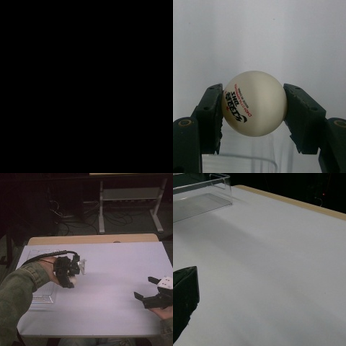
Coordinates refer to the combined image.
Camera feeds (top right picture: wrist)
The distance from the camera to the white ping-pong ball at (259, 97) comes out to 7.6 centimetres.
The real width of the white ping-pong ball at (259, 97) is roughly 3.4 centimetres.
